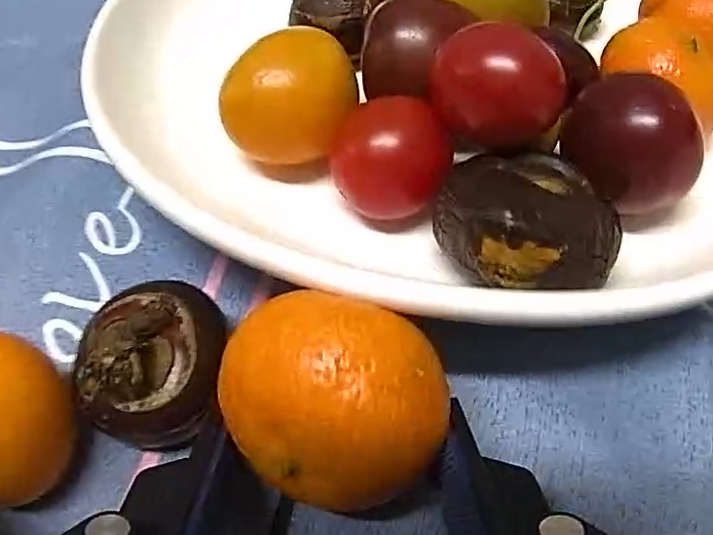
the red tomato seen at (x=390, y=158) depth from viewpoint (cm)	14
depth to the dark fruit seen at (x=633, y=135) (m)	0.13
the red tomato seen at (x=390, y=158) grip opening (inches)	1
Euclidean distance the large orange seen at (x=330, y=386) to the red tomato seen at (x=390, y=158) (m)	0.06
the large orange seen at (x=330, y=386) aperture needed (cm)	4
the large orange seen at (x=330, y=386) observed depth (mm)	97
